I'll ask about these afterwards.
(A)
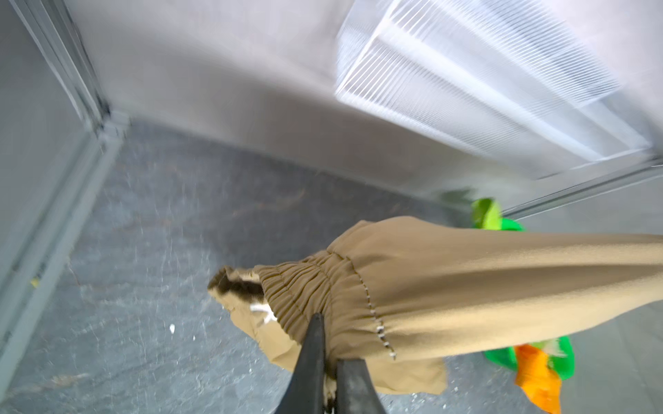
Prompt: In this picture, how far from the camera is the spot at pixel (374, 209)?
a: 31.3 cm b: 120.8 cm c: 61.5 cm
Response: c

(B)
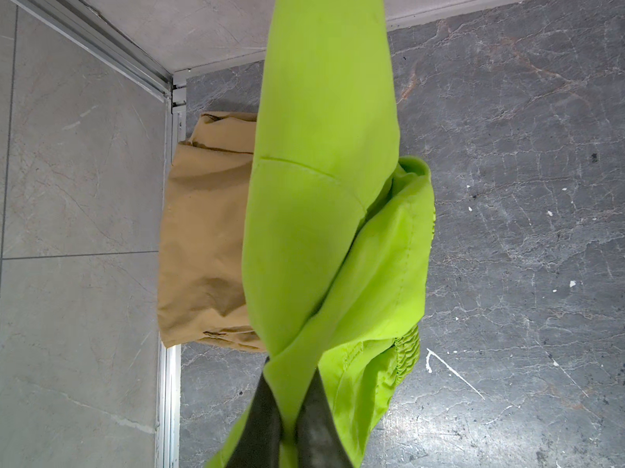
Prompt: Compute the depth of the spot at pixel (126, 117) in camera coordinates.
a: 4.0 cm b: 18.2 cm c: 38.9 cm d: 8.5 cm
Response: c

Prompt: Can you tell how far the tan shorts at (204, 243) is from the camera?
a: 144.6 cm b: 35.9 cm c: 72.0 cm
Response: b

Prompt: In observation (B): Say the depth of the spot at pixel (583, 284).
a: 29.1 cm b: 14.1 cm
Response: a

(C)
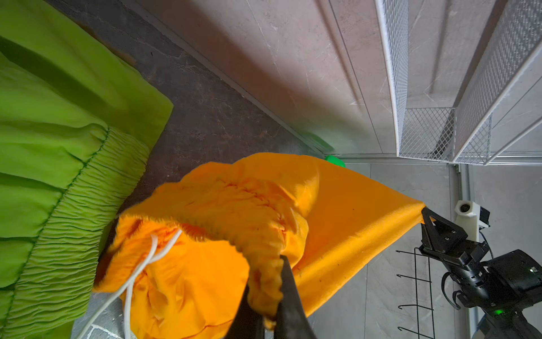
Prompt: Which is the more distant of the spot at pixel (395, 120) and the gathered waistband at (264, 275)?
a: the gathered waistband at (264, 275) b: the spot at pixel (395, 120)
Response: b

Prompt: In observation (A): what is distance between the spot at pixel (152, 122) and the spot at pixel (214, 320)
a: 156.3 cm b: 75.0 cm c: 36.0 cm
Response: c

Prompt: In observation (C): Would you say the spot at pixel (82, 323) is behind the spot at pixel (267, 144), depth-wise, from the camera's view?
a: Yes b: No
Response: b

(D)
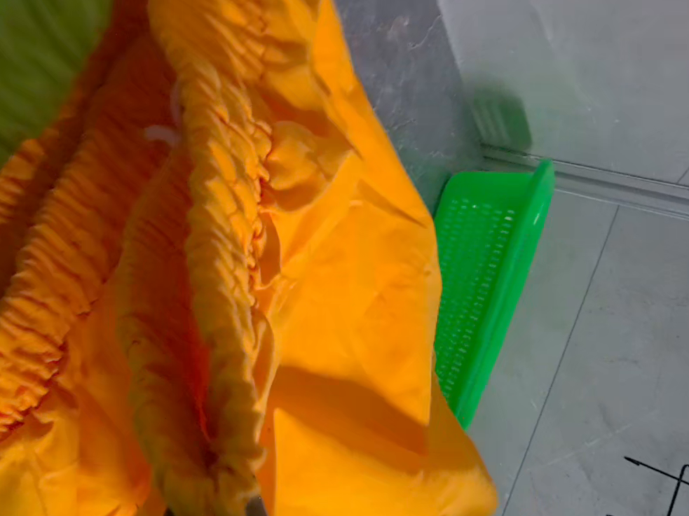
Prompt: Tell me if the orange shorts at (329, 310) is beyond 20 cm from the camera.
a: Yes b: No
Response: a

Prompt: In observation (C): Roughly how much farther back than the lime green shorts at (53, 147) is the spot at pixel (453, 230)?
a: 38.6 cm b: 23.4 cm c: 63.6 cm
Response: b

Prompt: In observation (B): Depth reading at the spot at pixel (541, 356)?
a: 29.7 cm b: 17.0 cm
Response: a

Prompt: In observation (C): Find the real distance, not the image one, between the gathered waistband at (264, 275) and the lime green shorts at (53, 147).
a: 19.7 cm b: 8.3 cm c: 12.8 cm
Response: a

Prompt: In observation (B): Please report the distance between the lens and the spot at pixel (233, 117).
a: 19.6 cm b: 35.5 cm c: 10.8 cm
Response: b

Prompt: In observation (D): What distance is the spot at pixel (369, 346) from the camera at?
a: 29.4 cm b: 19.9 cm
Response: a

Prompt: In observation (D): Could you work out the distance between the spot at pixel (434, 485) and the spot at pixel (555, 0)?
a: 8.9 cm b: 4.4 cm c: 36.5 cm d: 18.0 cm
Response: c

